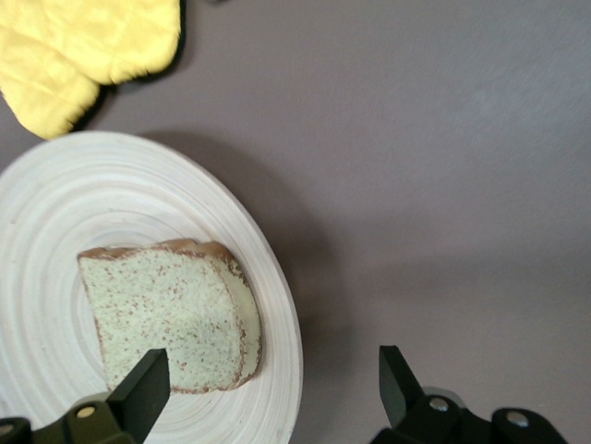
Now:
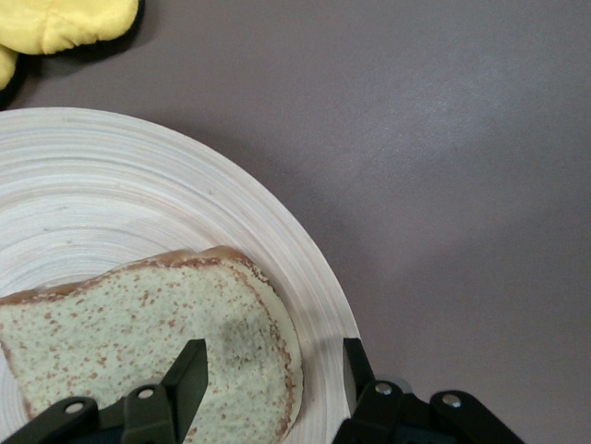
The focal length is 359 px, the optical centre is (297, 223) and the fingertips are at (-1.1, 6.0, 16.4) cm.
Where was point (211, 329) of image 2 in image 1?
[197, 301]
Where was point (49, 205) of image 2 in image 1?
[111, 194]
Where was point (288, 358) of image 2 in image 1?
[243, 333]
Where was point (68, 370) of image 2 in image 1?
[117, 306]
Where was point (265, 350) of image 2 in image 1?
[229, 324]
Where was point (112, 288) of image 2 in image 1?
[142, 259]
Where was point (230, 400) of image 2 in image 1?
[206, 351]
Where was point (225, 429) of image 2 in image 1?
[203, 369]
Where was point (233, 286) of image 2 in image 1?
[211, 275]
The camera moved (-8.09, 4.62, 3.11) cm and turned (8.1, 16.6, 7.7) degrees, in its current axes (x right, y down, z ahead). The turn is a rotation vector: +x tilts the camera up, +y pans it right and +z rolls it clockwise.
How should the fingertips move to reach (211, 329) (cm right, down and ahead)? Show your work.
In image 1: (197, 301)
Lens distortion: small
Corrected for the turn = (197, 301) rotated by (-8.1, -16.6, -7.7) degrees = (81, 395)
Shift in x = 81 − 211 = -130 px
Pixels from centre = 81 − 297 = -216 px
Depth = (focal length × move right − pixels from centre × move ahead) / shift = (359 × (-8.09) − (-216) × 3.11) / (-130) = (-2904.31 − (-671.76)) / (-130) = -2232.55 / (-130) = 17.2 cm
Right of the camera = (x − centre x) × depth / focal length = (211 − 297) × 17.2 / 359 = -4.1 cm
Down from the camera = (y − centre y) × depth / focal length = (329 − 223) × 17.2 / 359 = 5.1 cm
Offset = (right, down, depth) − fingertips = (-4.1, 5.1, 17.2) − (-1.1, 6.0, 16.4) = (-3.0, -0.9, 0.8) cm
Between the fingers? maybe
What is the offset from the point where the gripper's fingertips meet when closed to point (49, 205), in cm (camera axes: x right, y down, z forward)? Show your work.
In image 1: (111, 194)
Lens distortion: small
Corrected for the turn = (111, 194) rotated by (-8.1, -16.6, -7.7) degrees = (-50, 284)
Shift in x = -50 − 49 = -99 px
Pixels from centre = -50 − 297 = -347 px
Depth = (focal length × move right − pixels from centre × move ahead) / shift = (359 × (-8.09) − (-347) × 3.11) / (-99) = (-2904.31 − (-1079.17)) / (-99) = -1825.14 / (-99) = 18.4 cm
Right of the camera ≈ -12.9 cm
Down from the camera ≈ -0.9 cm
Offset = (right, down, depth) − fingertips = (-12.9, -0.9, 18.4) − (-1.1, 6.0, 16.4) = (-11.8, -6.9, 2.0) cm
Between the fingers? no
